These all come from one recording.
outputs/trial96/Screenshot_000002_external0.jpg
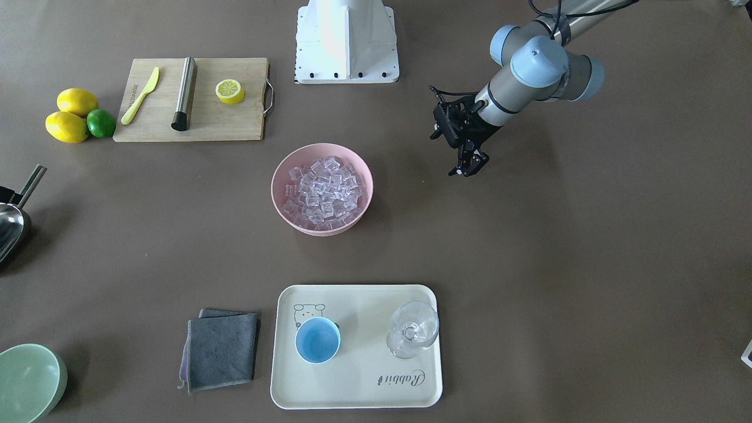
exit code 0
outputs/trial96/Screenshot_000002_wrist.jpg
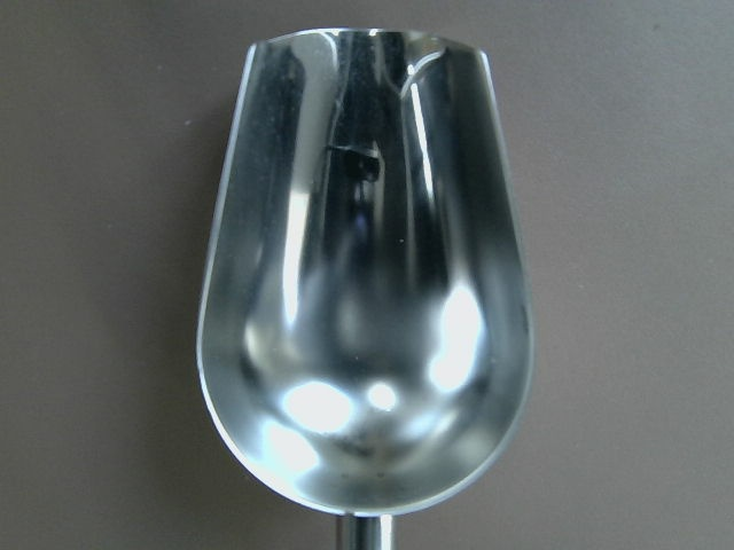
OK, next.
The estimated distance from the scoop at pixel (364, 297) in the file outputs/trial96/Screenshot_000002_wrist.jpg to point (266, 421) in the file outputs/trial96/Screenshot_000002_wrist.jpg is 47 millimetres.
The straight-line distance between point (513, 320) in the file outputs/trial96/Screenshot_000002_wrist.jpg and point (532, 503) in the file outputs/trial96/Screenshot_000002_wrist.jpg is 95 millimetres.
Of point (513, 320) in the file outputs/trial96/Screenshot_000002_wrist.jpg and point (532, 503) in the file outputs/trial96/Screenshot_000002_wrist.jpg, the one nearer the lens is point (513, 320) in the file outputs/trial96/Screenshot_000002_wrist.jpg.
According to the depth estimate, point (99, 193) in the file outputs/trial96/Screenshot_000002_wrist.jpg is 188 millimetres from the camera.
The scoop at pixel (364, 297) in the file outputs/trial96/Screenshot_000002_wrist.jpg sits 159 millimetres from the camera.
